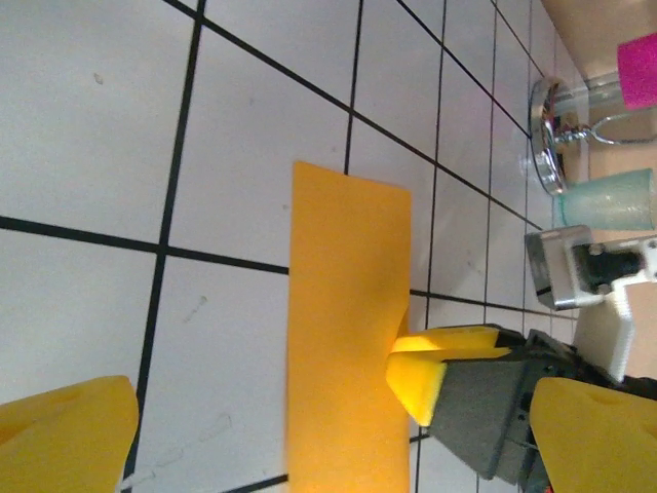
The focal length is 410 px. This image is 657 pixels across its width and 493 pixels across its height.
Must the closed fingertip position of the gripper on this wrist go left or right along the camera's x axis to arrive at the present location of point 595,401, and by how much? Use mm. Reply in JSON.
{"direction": "right", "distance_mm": 50}

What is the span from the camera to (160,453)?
0.154m

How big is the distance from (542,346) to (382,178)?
0.133 meters

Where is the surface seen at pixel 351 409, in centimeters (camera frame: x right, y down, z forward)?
(1.4, 9.1, 23.0)

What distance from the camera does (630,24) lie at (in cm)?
60.2

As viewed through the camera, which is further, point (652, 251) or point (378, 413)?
point (378, 413)

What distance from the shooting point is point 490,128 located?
387 millimetres

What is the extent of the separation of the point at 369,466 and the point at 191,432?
0.123 metres

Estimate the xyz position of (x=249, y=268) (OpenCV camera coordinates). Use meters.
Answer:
(-0.035, 0.009, 0.186)

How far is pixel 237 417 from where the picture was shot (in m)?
0.179

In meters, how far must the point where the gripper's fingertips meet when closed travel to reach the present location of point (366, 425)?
0.162

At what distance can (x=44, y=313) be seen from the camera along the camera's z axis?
129 mm

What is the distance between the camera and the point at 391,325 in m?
0.262

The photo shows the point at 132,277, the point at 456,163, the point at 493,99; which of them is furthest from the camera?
the point at 493,99

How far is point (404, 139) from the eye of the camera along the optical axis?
11.06 inches

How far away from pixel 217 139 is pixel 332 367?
131 mm

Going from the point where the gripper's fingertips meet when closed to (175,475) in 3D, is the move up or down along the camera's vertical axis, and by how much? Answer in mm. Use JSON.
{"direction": "down", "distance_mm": 55}

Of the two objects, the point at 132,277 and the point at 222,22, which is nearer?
the point at 132,277

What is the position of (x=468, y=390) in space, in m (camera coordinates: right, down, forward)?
(0.067, 0.067, 0.190)

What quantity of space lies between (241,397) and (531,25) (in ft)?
1.764

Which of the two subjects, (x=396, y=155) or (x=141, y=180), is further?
(x=396, y=155)

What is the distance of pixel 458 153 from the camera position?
0.338 metres

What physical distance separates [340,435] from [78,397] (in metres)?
0.172

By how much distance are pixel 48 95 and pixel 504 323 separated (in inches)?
15.67

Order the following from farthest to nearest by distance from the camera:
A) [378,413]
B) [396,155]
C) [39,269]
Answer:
[396,155], [378,413], [39,269]

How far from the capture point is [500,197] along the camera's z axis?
0.401 metres

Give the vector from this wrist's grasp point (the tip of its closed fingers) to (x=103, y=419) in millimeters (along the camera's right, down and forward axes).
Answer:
(-46, 0, -13)
